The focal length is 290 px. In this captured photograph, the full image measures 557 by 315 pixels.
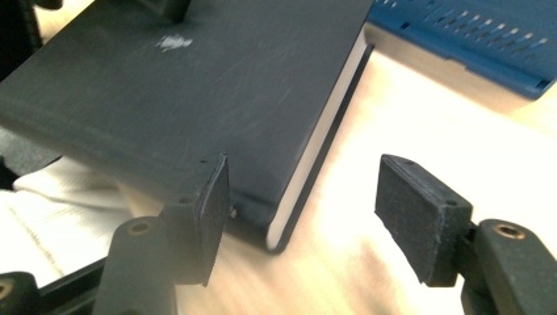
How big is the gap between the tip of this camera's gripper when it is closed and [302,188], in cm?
3.3

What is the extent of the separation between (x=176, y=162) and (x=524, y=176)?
0.15 m

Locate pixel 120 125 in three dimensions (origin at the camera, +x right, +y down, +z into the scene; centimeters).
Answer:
(-7.3, -1.5, 13.2)

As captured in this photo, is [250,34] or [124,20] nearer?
[250,34]

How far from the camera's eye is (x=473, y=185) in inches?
5.22

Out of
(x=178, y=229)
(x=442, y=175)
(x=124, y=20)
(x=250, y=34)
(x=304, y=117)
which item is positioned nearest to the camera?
(x=178, y=229)

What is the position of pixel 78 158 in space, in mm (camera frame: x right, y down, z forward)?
(-90, 1, 127)

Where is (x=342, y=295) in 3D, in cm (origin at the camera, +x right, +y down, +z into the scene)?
(2.7, 5.9, 12.0)

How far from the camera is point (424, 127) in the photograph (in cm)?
15.3

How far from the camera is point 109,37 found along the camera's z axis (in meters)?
0.18

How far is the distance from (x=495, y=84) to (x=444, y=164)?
2.41 inches

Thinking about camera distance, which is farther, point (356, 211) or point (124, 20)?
point (124, 20)

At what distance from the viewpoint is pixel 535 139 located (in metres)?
0.14

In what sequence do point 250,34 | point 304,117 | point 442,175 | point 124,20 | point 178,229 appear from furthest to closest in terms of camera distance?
point 124,20
point 250,34
point 442,175
point 304,117
point 178,229

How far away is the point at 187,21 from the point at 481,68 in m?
0.17

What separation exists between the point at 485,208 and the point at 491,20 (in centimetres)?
9.7

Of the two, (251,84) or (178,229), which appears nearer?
(178,229)

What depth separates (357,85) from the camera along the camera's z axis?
176 mm

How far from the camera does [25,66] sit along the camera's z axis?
16.9 cm

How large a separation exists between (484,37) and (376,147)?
0.08 meters

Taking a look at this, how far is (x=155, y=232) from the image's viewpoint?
6.3cm

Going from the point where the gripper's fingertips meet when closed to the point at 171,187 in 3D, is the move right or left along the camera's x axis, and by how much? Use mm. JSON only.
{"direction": "left", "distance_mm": 48}

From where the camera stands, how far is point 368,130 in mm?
159

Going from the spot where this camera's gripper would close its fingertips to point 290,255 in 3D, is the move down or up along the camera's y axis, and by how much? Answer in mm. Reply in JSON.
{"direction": "down", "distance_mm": 39}

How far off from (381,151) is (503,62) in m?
0.08

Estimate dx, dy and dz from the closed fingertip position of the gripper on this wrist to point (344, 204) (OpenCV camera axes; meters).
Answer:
(0.024, 0.017, 0.028)

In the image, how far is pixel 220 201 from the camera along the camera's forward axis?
85 mm
